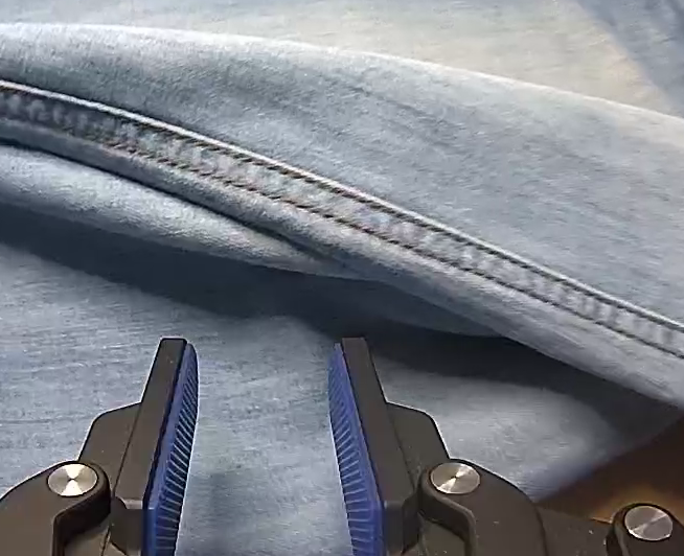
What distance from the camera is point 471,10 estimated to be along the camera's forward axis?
0.749 ft

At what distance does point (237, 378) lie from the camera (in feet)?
0.459

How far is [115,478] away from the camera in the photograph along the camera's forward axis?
7.8 cm

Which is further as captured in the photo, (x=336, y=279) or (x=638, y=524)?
(x=336, y=279)

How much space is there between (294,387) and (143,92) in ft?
0.240

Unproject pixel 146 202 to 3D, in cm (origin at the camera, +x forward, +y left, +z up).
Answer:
(13.3, 4.2, 1.6)

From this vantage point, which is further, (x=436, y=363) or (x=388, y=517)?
(x=436, y=363)

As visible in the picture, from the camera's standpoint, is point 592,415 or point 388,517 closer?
point 388,517

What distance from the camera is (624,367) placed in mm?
127

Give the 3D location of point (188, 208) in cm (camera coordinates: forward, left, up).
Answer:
(13.3, 3.3, 1.5)

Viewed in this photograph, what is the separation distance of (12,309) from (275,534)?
79mm

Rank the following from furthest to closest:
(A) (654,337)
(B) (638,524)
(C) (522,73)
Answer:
(C) (522,73), (A) (654,337), (B) (638,524)

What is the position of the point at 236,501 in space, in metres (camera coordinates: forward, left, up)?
(0.125, 0.020, -0.046)

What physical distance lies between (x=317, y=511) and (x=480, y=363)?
50 mm

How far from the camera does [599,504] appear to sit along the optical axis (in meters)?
0.148

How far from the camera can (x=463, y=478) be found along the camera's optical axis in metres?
0.083

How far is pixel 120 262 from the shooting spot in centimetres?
14.6

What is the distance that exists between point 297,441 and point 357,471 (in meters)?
0.047

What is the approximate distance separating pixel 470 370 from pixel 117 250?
3.43 inches

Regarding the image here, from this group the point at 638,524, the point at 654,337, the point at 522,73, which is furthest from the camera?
the point at 522,73

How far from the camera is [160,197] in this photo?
0.133 meters

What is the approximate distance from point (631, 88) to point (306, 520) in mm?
194

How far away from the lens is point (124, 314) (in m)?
0.142
